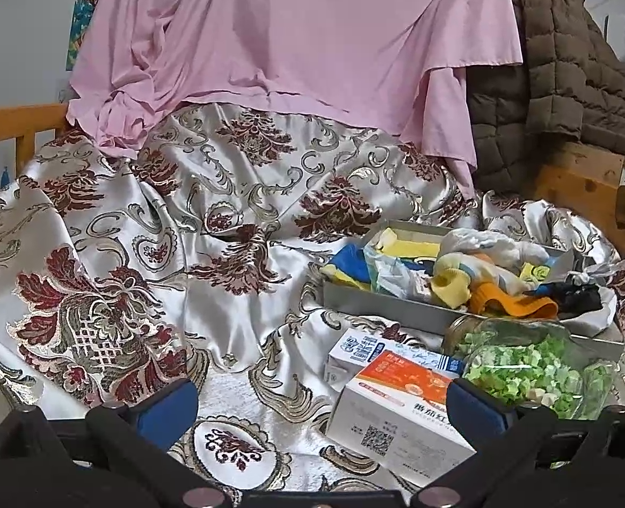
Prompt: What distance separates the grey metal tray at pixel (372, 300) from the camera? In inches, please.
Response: About 17.3 inches

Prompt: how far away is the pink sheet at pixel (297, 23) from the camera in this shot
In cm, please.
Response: About 103.8 centimetres

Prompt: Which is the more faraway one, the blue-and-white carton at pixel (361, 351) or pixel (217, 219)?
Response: Pixel (217, 219)

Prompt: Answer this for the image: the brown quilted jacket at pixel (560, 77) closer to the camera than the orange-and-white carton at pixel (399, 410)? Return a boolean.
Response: False

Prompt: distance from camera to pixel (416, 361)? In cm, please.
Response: About 32.6 centimetres

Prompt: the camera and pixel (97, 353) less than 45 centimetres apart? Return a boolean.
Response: True

